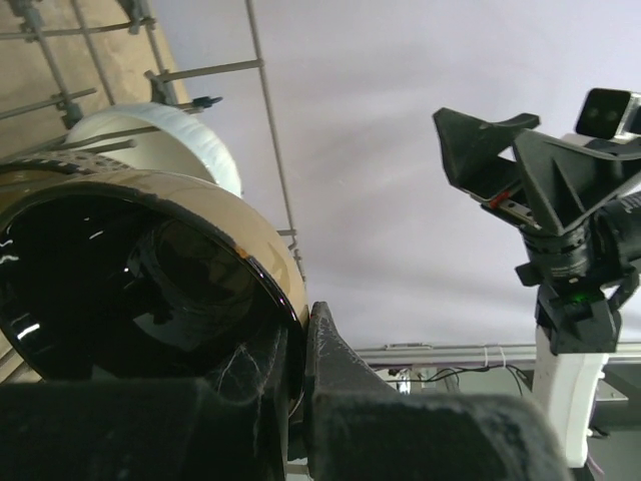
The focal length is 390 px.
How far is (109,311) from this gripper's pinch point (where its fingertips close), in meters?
0.081

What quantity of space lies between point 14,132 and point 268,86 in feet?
1.097

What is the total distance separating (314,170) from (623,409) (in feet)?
2.455

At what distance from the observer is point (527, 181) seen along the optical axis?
0.267m

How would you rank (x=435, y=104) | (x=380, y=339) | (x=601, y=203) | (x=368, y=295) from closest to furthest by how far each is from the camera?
(x=601, y=203) → (x=435, y=104) → (x=368, y=295) → (x=380, y=339)

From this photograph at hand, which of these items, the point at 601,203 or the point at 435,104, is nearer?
the point at 601,203

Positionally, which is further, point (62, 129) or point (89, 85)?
point (89, 85)

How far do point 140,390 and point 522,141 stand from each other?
0.907 ft

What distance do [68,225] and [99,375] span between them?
6.0cm

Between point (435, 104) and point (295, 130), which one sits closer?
point (435, 104)

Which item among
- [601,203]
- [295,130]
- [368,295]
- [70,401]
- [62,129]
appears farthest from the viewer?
[368,295]

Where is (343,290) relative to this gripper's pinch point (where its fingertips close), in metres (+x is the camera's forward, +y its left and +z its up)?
(0.646, -0.044, -0.069)

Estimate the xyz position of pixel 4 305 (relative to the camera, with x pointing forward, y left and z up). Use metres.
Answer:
(0.133, 0.111, -0.021)

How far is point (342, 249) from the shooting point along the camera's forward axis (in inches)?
28.39

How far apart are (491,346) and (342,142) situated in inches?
23.00

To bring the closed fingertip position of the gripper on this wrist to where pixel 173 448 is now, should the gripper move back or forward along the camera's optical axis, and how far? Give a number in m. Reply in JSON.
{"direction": "back", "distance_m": 0.111}

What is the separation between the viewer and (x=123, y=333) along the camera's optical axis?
15.9 centimetres

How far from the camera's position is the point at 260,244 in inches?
4.44

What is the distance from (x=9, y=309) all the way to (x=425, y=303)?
29.13 inches

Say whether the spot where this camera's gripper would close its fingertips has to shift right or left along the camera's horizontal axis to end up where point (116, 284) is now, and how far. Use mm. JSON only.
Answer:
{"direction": "left", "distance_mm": 78}

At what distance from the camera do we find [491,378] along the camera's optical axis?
2.717ft

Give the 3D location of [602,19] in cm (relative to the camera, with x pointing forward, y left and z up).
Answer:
(45.3, -32.5, 26.3)

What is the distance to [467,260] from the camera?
710 millimetres

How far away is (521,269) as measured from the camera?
41.4 cm

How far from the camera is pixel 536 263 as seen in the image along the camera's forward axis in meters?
0.383

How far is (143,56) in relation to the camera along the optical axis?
0.414 metres

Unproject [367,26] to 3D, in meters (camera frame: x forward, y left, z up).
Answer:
(0.476, -0.051, 0.268)
